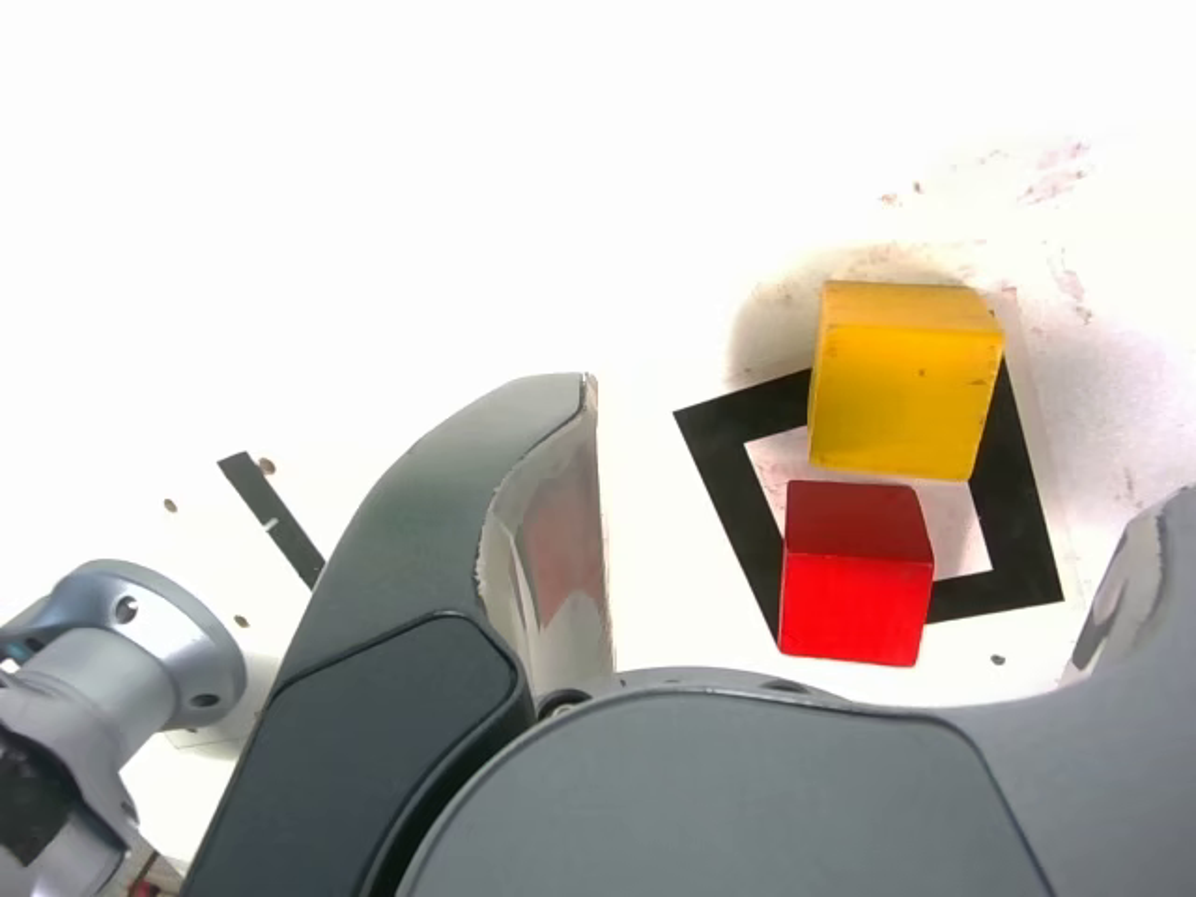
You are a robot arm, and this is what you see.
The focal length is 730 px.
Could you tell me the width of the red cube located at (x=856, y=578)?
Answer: 4.0 centimeters
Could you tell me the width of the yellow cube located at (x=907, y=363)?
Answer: 4.2 centimeters
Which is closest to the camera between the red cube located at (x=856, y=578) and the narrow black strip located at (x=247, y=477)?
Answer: the red cube
